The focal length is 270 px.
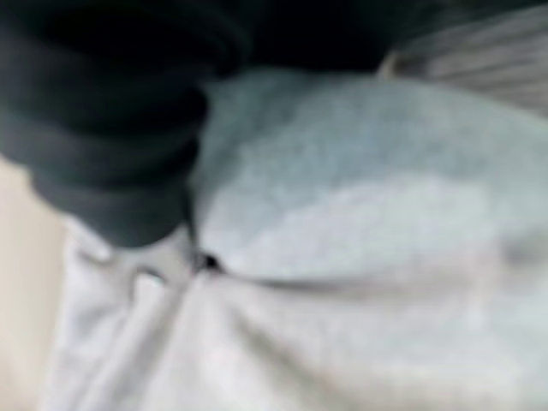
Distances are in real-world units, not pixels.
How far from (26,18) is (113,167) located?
40 mm

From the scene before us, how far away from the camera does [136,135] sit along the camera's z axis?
2.69 inches

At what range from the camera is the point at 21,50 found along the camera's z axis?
69 millimetres

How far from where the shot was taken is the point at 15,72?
0.073 meters

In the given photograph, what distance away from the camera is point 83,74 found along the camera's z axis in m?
0.076

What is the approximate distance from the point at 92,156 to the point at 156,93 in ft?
0.092

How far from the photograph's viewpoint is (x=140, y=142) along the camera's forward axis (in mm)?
69

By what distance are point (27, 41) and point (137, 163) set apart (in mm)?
40

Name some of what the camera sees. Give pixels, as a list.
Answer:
- cushion (360, 214)

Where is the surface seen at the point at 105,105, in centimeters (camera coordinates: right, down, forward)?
(-4.3, -3.1, 7.5)

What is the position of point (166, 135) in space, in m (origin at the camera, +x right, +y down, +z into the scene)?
(-0.025, -0.022, 0.072)

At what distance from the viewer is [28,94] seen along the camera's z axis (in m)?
0.078

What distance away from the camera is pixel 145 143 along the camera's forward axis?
0.229 feet

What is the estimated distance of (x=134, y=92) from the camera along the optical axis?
0.064m
